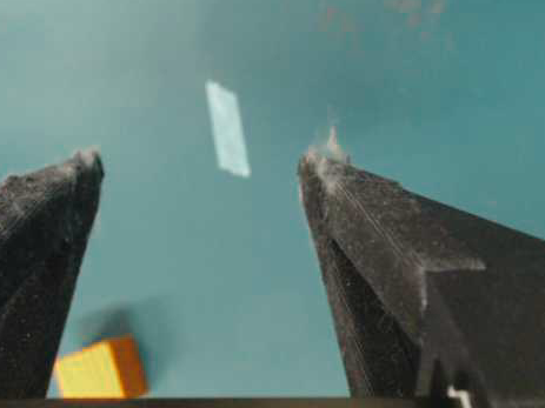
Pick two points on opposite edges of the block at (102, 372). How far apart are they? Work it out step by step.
Actual span ≈ 3.5 cm
Opposite edges: (55, 384), (141, 363)
Span in pixels = sqrt((141 - 55)^2 + (384 - 363)^2) = 89 px
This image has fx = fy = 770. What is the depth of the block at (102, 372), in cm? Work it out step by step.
Distance from the camera = focal length * actual span / span in pixels = 770 * 3.5 / 89 = 30.3 cm
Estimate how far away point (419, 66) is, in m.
0.311
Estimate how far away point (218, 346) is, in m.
0.310
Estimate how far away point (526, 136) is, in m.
0.295
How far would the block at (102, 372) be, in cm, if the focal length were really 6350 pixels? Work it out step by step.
Distance from the camera = focal length * actual span / span in pixels = 6350 * 3.5 / 89 = 249.7 cm
